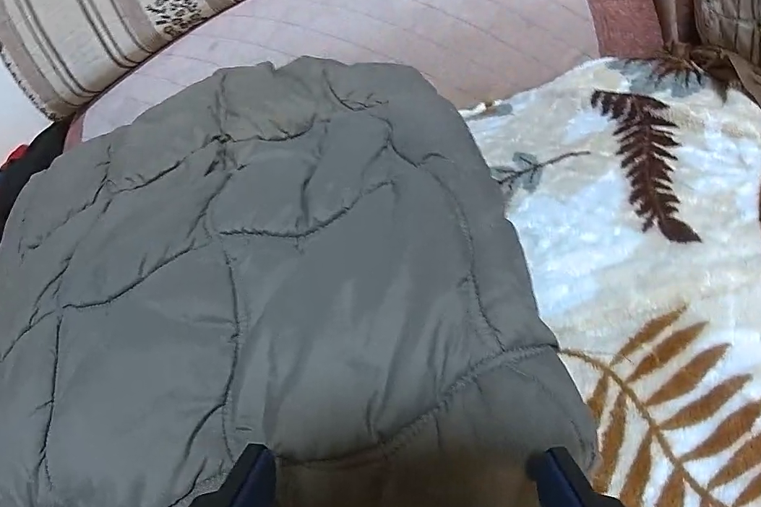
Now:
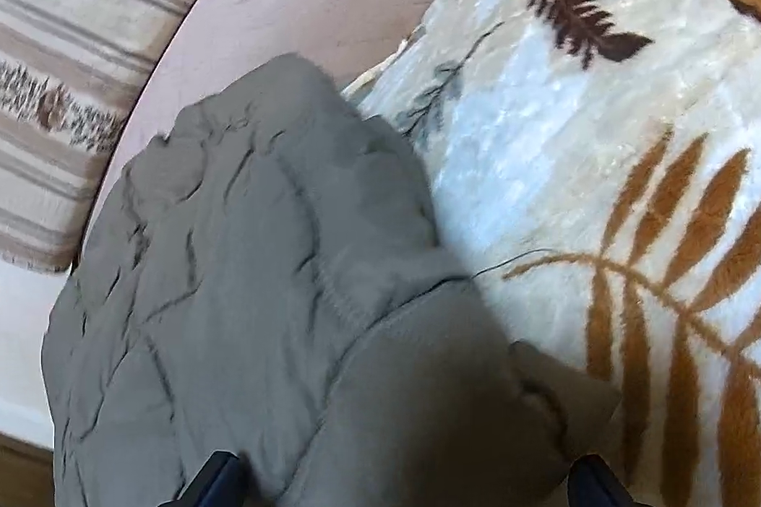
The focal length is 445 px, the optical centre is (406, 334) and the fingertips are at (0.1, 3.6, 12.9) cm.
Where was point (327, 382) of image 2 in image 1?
[455, 378]
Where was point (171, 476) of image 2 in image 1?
[216, 390]
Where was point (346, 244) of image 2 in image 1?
[498, 285]
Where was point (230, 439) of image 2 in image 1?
[325, 385]
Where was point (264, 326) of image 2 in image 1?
[401, 308]
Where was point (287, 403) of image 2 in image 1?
[417, 381]
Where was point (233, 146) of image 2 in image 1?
[366, 128]
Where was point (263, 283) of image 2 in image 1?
[409, 273]
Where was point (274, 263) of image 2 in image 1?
[427, 264]
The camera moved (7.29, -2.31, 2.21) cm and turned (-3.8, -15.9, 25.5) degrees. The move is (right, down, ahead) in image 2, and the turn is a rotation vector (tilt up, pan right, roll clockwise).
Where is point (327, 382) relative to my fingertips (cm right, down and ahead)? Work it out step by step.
In image 1: (455, 378)
Lens distortion: small
Corrected for the turn = (455, 378) rotated by (3.8, 15.9, -25.5) degrees = (592, 296)
Shift in x = 592 - 327 = 265 px
Pixels from centre = 592 - 406 = 186 px
Depth = (focal length · move right - pixels from centre · move ahead) / shift = (445 · 7.29 - 186 · 2.21) / 265 = (3244.05 - 411.06) / 265 = 2832.99 / 265 = 10.7 cm
Right of the camera = (x - centre x) · depth / focal length = (327 - 406) · 10.7 / 445 = -1.9 cm
Down from the camera = (y - centre y) · depth / focal length = (382 - 334) · 10.7 / 445 = 1.2 cm
Offset = (right, down, depth) - fingertips = (-1.9, 1.2, 10.7) - (0.1, 3.6, 12.9) = (-2.0, -2.4, -2.2) cm
Between the fingers? no
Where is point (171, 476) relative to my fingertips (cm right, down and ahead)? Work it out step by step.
In image 1: (216, 390)
Lens distortion: too large to triangulate
Estimated depth ≈ 14.0 cm
Right of the camera ≈ -8.6 cm
Down from the camera ≈ 5.2 cm
Offset = (right, down, depth) - fingertips = (-8.6, 5.2, 14.0) - (0.1, 3.6, 12.9) = (-8.7, 1.6, 1.1) cm
Between the fingers? no
